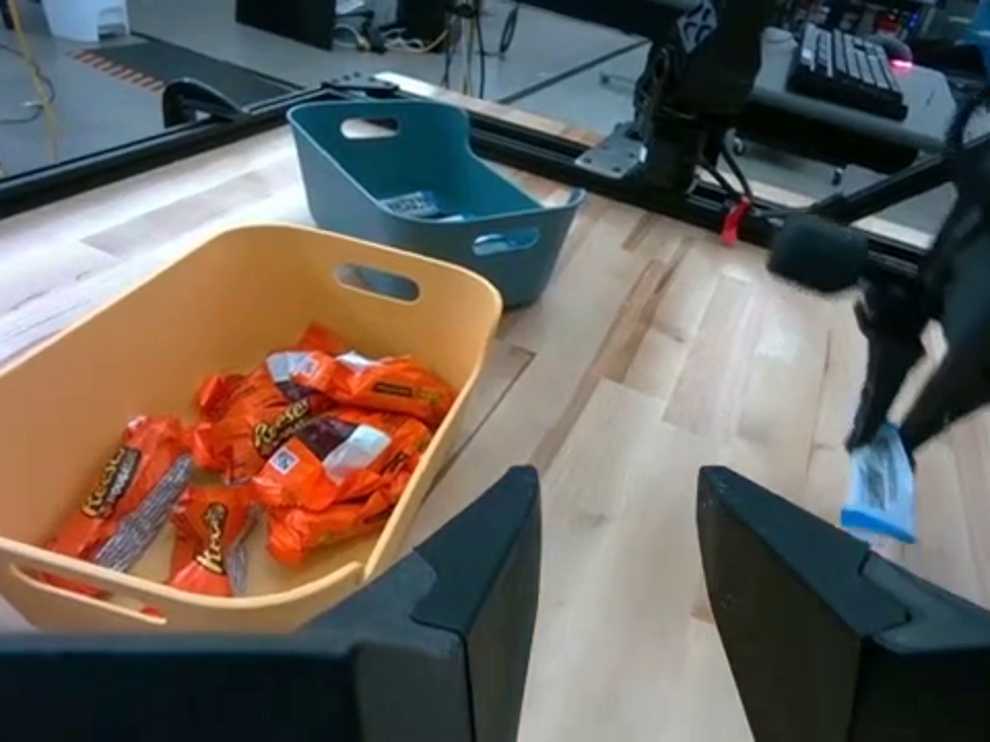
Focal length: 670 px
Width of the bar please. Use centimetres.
Roughly 3.1 centimeters.
